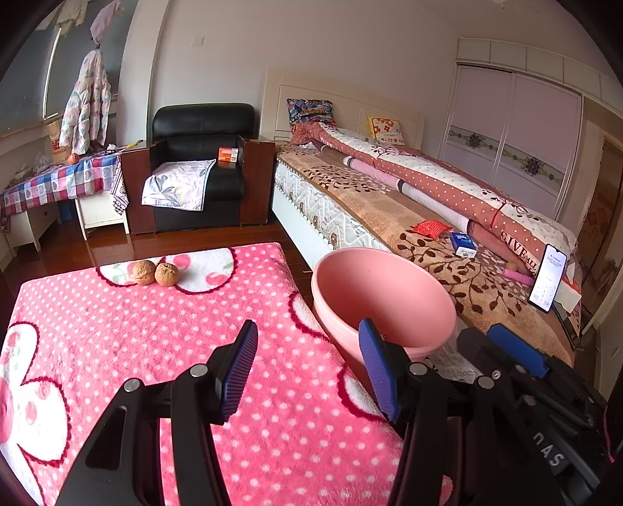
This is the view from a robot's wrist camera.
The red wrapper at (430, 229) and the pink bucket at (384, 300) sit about 24 centimetres from each other.
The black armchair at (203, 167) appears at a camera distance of 124 centimetres.
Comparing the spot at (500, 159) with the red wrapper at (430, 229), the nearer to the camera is the red wrapper at (430, 229).
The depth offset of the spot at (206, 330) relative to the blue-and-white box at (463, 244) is -22 centimetres.
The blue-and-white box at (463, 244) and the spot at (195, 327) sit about 57 centimetres from each other.
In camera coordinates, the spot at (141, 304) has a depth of 26 centimetres.
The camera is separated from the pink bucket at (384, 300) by 45 centimetres.
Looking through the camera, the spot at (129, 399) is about 5 centimetres away.
